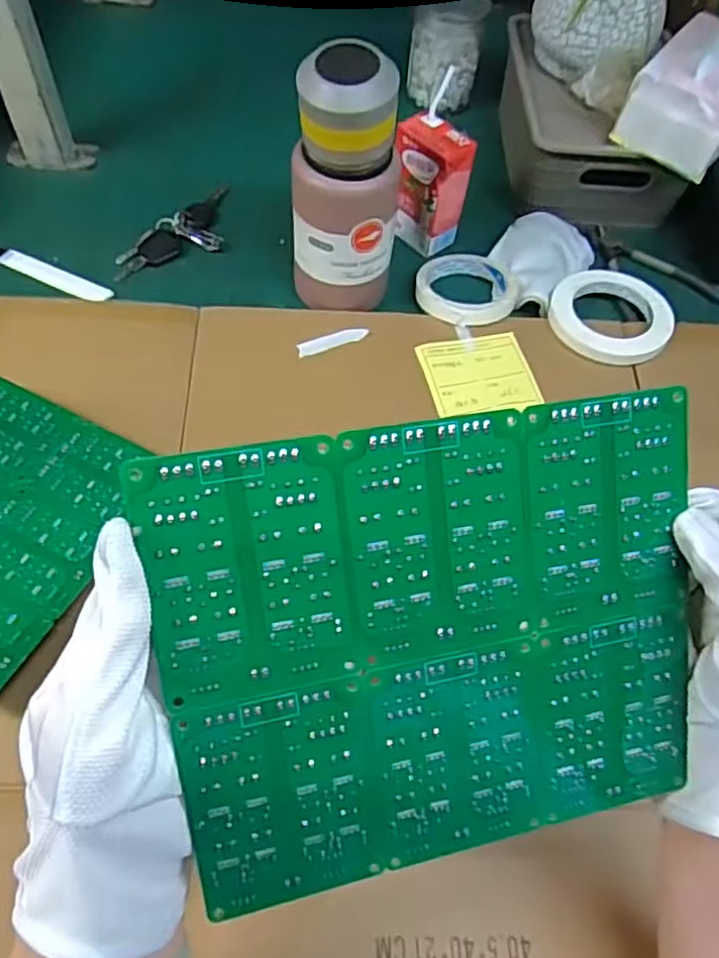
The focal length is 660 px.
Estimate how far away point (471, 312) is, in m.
0.625
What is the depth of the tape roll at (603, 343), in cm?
63.3
